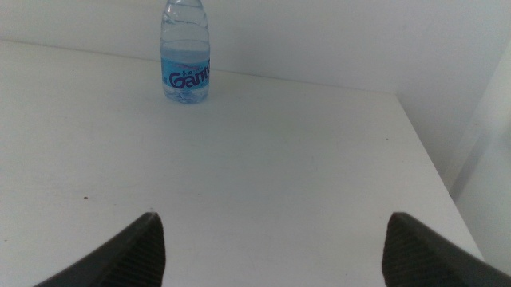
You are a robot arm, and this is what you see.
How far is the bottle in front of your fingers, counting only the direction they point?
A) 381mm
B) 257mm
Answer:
A) 381mm
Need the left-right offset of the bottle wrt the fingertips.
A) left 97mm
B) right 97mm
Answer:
A) left 97mm
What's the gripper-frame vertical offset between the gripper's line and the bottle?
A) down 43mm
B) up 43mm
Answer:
B) up 43mm
